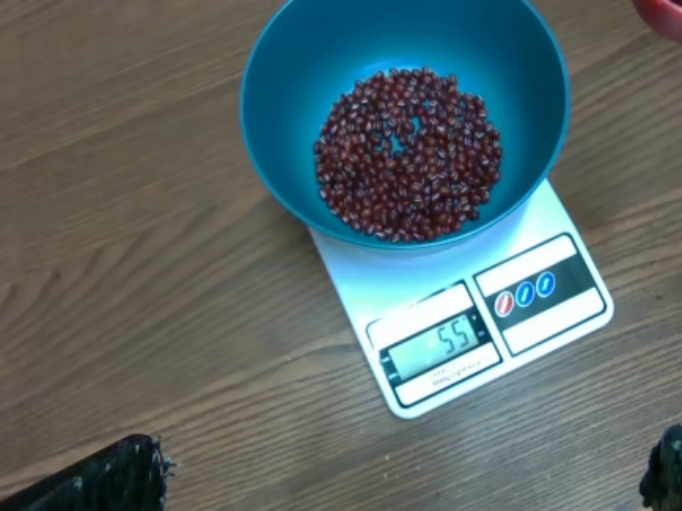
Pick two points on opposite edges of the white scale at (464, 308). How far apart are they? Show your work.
Actual size ≈ 15.3 cm
Edges: (354, 328), (574, 225)
Size in the image = √((574 − 354)² + (328 − 225)²) = 243 px
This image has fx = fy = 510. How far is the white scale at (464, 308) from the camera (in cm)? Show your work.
Distance from the camera = focal length × actual size / size in the image = 510 × 15.3 / 243 = 32.1 cm
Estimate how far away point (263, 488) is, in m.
0.311
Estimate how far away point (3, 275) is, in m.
0.350
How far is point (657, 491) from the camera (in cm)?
9.8
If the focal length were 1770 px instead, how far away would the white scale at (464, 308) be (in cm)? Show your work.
Distance from the camera = focal length × actual size / size in the image = 1770 × 15.3 / 243 = 111.4 cm
